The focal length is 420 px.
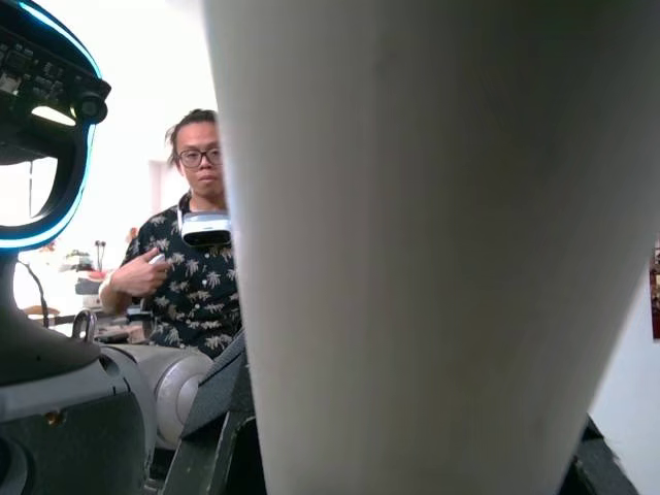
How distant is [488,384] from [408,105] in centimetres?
3.6

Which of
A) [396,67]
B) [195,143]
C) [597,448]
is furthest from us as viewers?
[195,143]

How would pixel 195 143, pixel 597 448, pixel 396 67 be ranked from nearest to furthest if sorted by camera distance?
pixel 396 67, pixel 597 448, pixel 195 143

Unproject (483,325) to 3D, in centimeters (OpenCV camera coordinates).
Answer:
(1.8, 1.0, 4.9)

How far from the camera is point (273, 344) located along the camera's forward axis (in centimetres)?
5.9

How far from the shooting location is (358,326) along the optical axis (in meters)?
0.05

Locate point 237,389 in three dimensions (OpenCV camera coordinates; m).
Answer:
(-0.016, 0.024, 0.070)

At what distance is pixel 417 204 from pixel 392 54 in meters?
0.02

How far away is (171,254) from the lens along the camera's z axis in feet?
4.14

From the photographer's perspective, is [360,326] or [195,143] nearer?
[360,326]

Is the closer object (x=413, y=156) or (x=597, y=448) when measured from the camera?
(x=413, y=156)

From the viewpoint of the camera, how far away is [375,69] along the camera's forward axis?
0.04 meters

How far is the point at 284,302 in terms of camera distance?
0.06 meters

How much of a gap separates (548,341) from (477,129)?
0.03 meters

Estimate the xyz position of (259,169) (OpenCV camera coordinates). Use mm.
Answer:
(-9, -9, 51)

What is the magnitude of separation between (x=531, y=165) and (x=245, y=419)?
0.06 m

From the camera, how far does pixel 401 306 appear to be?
5.0cm

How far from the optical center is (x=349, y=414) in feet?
0.19

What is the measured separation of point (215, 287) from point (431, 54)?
4.171 feet

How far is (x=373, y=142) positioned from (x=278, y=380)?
0.120 ft

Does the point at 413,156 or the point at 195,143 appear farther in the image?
the point at 195,143

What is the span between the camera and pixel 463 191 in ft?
0.15

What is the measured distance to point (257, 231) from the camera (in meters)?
0.05
